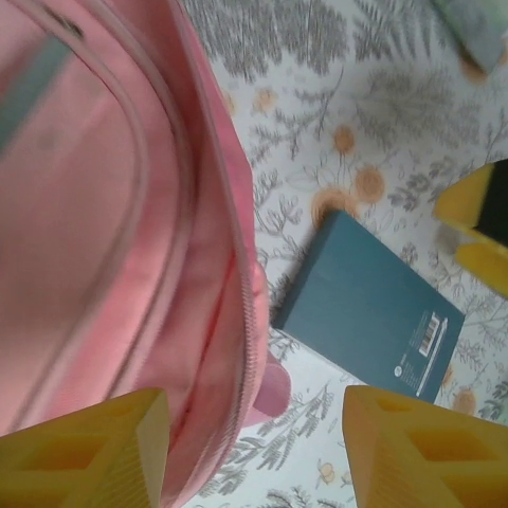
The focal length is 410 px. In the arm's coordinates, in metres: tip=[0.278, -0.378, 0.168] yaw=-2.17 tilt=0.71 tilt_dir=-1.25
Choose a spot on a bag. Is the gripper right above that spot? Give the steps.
Bag: at (43, 213)
Where the gripper would land: (165, 358)
Offset right in the picture ≈ -0.045 m
Offset up in the picture ≈ 0.055 m
Picture right, in the arm's axes = (cos(yaw), sin(yaw)) = (cos(-2.17), sin(-2.17)) = (-0.564, -0.826)
Picture up, in the arm's axes = (-sin(yaw), cos(yaw)) = (0.826, -0.564)
Move = offset right × picture right + offset up × picture up = -0.045 × (-0.564, -0.826) + 0.055 × (0.826, -0.564) = (0.071, 0.006) m
Target = tip + move = (0.278, -0.378) + (0.071, 0.006) = (0.349, -0.372) m
Length of the move = √(0.071² + 0.006²) = 0.071 m
Lined up (within 0.02 m)? 0.071 ≥ 0.02, so no
